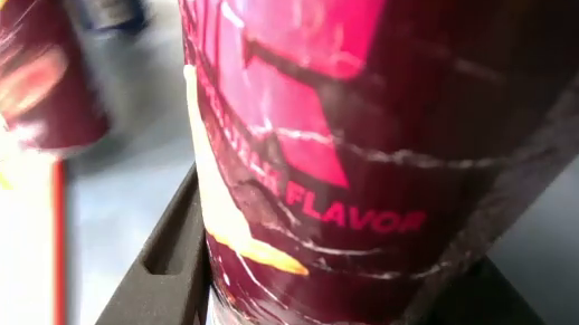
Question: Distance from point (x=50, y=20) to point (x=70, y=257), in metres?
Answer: 0.128 m.

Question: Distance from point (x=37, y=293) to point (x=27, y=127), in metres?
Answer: 0.091 m.

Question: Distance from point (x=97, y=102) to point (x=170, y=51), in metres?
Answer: 0.138 m.

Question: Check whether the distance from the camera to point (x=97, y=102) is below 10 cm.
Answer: No.

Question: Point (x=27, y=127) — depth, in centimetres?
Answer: 19.0 cm.

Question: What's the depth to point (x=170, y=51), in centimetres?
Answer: 33.5 cm.

